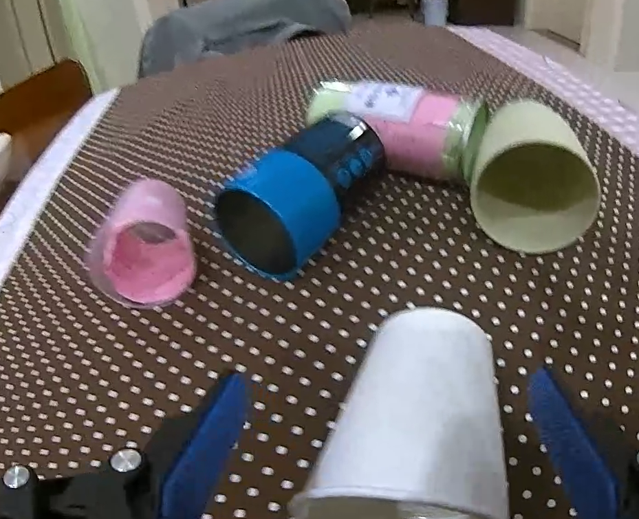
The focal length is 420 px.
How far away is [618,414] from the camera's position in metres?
0.158

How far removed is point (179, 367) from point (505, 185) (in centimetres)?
25.0

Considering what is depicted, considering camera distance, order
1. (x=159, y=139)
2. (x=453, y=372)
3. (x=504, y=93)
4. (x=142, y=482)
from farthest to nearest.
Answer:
(x=159, y=139), (x=504, y=93), (x=453, y=372), (x=142, y=482)

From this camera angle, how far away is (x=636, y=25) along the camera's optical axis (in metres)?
2.088

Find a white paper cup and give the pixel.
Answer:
(417,440)

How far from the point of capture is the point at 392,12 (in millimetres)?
3860

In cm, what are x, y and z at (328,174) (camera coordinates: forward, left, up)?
(24.4, -0.5, 4.9)

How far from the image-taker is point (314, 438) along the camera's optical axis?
18.1 cm

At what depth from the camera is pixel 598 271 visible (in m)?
0.224

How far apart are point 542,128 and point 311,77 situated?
38.3 cm

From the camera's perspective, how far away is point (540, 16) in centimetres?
309.3

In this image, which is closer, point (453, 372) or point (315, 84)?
point (453, 372)

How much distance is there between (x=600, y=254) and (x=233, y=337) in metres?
0.237

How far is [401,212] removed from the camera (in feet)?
0.967

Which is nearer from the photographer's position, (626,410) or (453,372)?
(453,372)

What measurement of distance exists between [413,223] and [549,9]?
4.123 m

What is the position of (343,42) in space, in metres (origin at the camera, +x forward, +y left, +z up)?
(0.644, -0.030, 0.362)

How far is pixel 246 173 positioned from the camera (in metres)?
0.236
